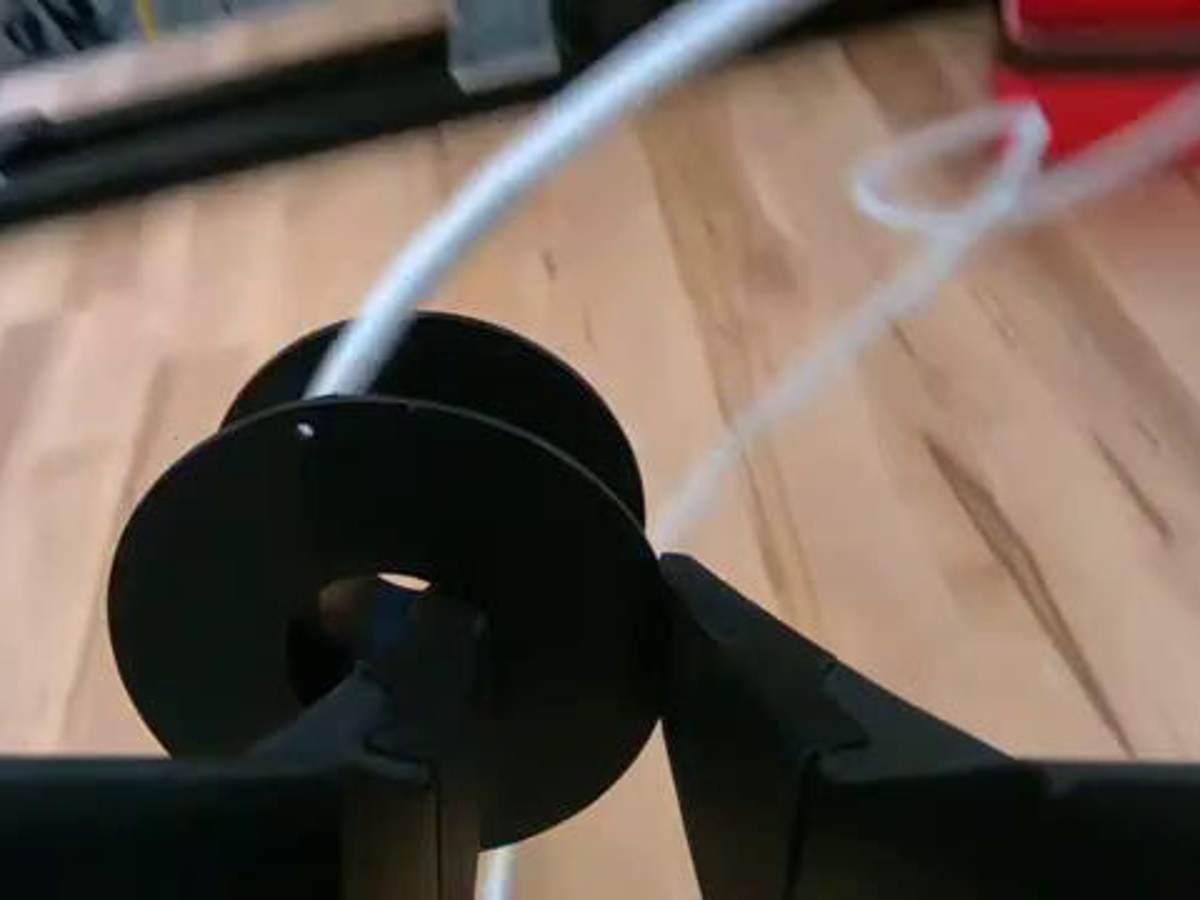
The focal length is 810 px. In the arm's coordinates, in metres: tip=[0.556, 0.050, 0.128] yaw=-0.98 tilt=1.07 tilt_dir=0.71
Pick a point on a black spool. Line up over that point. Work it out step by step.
Black spool: at (386, 601)
Spot straight below the gripper: (578, 598)
Gap right in the image ~ -0.023 m
Gap up in the image ~ -0.004 m
Image right, in the arm's axes = (cos(yaw), sin(yaw)) = (cos(-0.98), sin(-0.98)) = (0.557, -0.830)
Image up, in the arm's axes = (-sin(yaw), cos(yaw)) = (0.830, 0.557)
Move = gap right * image right + gap up * image up = -0.023 * (0.557, -0.830) + (-0.004) * (0.830, 0.557) = (-0.016, 0.017) m
Goal = tip + move = (0.556, 0.050) + (-0.016, 0.017) = (0.540, 0.067) m
Length of the move = sqrt((-0.016)**2 + 0.017**2) = 0.023 m
Lined up before the move (within 0.02 m)? 0.023 >= 0.02, so no
